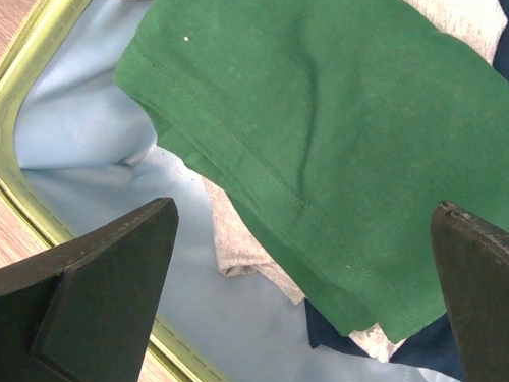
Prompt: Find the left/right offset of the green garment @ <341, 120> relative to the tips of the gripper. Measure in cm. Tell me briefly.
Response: Maybe 2.3 centimeters right.

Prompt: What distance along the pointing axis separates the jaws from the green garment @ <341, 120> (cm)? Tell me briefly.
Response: Approx. 9.6 centimeters.

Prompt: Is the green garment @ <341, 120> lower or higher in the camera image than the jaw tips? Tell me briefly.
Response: In the camera image, the green garment @ <341, 120> appears higher than the jaw tips.

